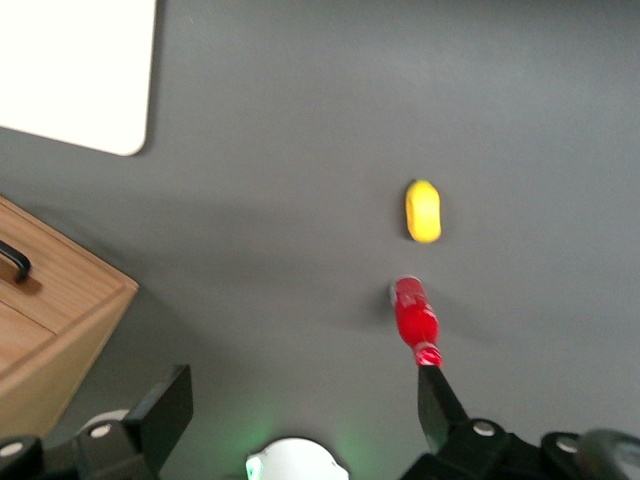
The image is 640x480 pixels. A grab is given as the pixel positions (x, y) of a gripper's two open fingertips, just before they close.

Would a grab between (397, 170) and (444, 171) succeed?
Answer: No

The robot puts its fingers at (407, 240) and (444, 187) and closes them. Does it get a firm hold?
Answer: Yes

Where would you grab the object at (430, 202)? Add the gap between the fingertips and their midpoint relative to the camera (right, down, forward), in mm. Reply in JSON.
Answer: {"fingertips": [[398, 212], [441, 208]], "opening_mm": 61, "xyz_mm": [133, -42, 536]}

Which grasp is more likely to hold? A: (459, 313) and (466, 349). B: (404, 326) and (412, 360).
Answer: B

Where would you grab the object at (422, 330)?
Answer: [[393, 352], [449, 326]]

